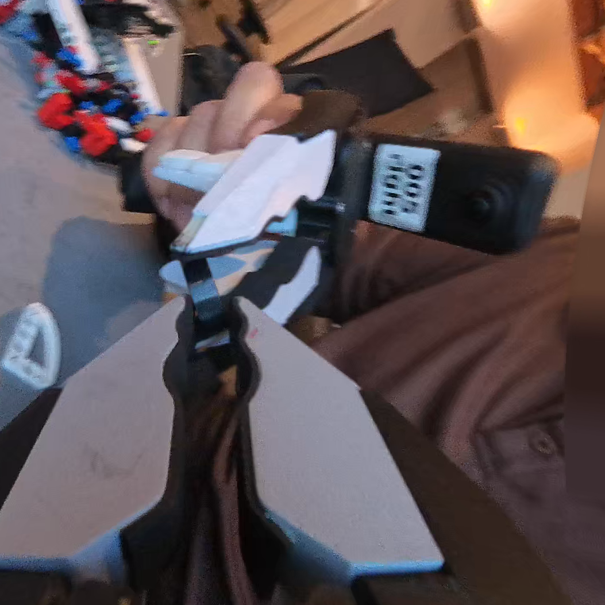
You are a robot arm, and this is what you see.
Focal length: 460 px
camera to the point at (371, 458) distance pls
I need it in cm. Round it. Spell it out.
Eight centimetres
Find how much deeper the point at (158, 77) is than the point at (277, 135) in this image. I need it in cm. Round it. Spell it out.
Thirty-five centimetres
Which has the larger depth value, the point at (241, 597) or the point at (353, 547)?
The point at (241, 597)
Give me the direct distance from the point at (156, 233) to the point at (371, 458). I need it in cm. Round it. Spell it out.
Thirty centimetres
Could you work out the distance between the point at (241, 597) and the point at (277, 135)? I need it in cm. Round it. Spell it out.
Twenty-six centimetres
